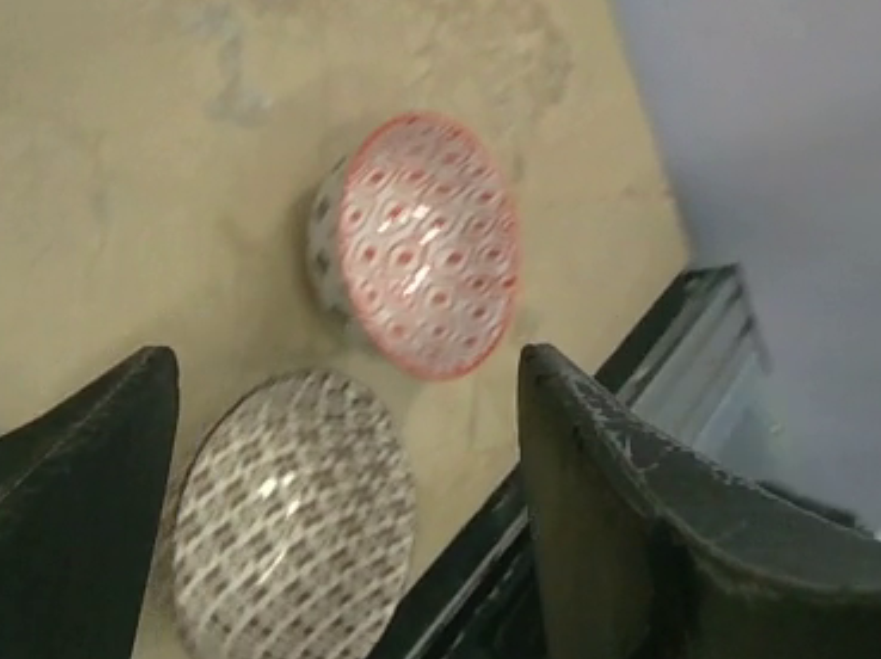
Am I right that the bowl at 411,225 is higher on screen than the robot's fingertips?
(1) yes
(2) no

1

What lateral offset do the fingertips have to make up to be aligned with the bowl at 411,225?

right by 0.6 inches

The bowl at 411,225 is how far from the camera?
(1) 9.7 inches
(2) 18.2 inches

2

